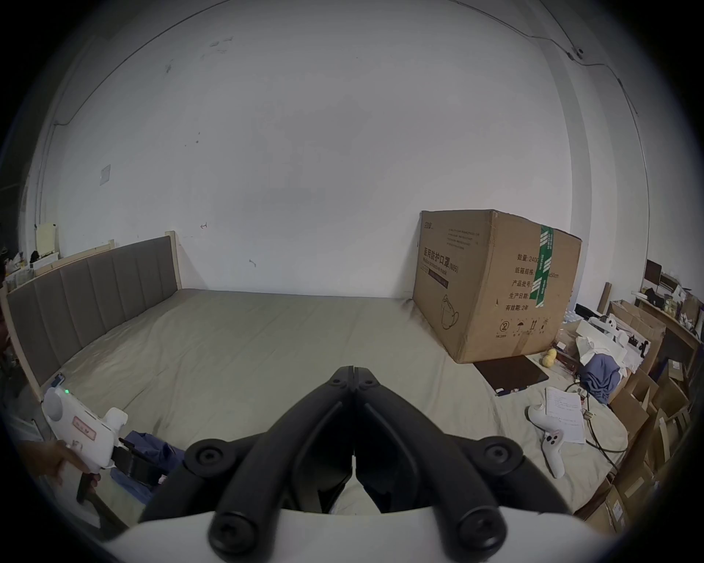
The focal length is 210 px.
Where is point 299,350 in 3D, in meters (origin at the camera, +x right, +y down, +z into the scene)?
(-0.171, 0.224, 0.642)

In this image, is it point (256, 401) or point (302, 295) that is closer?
point (256, 401)

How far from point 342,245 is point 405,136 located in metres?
0.69

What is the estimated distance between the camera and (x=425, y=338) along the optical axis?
762 mm

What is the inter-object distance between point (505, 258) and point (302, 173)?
0.98m

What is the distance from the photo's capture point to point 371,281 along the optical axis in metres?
1.16

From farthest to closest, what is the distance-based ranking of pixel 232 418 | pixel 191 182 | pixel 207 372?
1. pixel 191 182
2. pixel 207 372
3. pixel 232 418

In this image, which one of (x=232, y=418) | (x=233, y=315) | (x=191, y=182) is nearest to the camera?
(x=232, y=418)

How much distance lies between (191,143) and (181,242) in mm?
637

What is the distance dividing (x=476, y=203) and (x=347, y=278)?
0.88m

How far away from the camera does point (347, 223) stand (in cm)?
106.0

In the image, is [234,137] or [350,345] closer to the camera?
[350,345]

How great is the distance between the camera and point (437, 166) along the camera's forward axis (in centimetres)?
96.6

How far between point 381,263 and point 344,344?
56.4cm

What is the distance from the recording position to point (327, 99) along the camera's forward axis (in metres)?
0.84

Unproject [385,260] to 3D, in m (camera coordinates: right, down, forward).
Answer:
(0.183, -0.119, 1.124)

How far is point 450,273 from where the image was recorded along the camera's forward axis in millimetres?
726

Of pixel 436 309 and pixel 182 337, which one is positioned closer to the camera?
pixel 182 337

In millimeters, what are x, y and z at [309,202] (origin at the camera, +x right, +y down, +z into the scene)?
(-219, -410, 1020)

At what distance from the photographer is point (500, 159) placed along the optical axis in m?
0.93

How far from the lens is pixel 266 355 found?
598mm

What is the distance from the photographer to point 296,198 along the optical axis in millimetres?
1011

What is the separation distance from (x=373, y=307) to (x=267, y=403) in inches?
27.58
